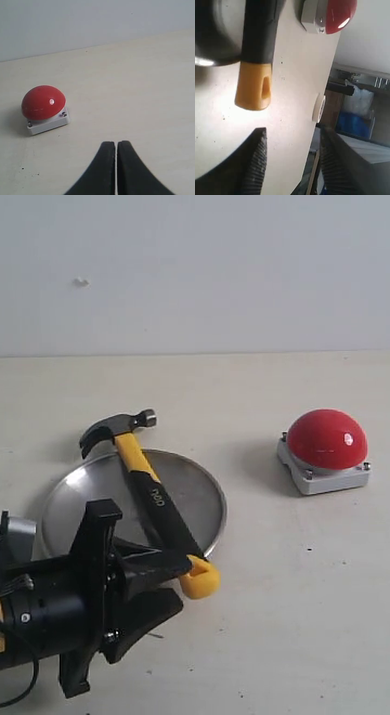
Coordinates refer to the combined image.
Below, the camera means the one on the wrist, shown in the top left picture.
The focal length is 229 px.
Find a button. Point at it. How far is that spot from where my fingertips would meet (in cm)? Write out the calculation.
Where the fingertips would meet: pixel (116, 158), depth ~ 12.0 cm
Button: pixel (43, 102), depth ~ 44.5 cm
Forward = object depth - fingertip depth = 44.5 - 12.0 = 32.5 cm
Right of the fingertips ~ -13.8 cm
Down from the fingertips ~ -1.8 cm
Distance = sqrt(forward**2 + right**2 + down**2) = sqrt(32.5**2 + (-13.8)**2 + (-1.8)**2) = 35.4 cm
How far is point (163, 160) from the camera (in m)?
0.389
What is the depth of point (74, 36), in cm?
68.0
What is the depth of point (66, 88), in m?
0.573
